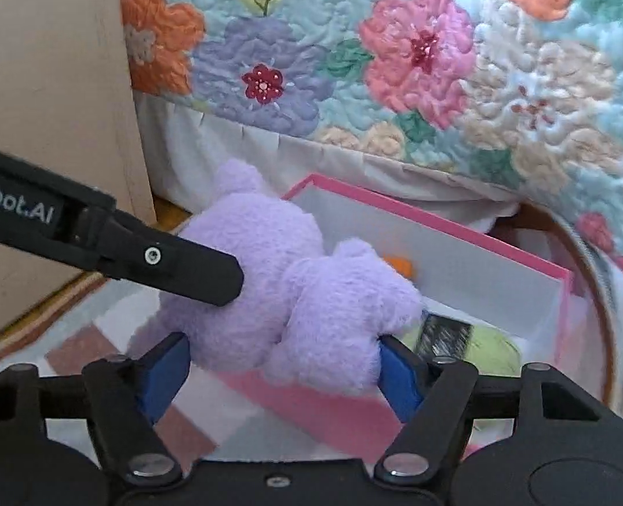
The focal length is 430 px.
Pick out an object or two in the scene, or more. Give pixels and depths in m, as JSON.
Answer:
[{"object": "pink box", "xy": [434, 225], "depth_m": 0.396}, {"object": "beige panel", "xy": [11, 74], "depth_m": 0.291}, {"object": "green tube", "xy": [486, 344], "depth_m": 0.327}, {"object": "plush toy", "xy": [283, 300], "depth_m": 0.140}]

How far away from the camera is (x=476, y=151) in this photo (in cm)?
38.3

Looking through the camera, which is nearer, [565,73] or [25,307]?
[565,73]

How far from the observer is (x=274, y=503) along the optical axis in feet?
0.168

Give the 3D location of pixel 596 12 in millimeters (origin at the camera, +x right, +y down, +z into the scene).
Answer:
(199, -161, 214)

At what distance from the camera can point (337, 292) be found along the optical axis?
0.141 meters

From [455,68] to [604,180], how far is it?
0.163 meters

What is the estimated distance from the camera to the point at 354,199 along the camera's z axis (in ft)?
1.406

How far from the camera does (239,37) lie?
1.372 feet

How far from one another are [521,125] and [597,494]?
0.338 metres

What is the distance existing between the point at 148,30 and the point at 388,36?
27.0cm

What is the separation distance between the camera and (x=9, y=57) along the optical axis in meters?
0.281

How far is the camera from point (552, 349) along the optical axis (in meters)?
0.299

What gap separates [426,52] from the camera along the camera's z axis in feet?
1.252

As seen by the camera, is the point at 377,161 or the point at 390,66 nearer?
the point at 390,66

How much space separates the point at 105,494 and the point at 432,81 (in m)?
0.419

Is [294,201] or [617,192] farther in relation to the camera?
[294,201]

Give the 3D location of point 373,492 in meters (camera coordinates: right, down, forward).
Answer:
(0.009, 0.034, 0.054)
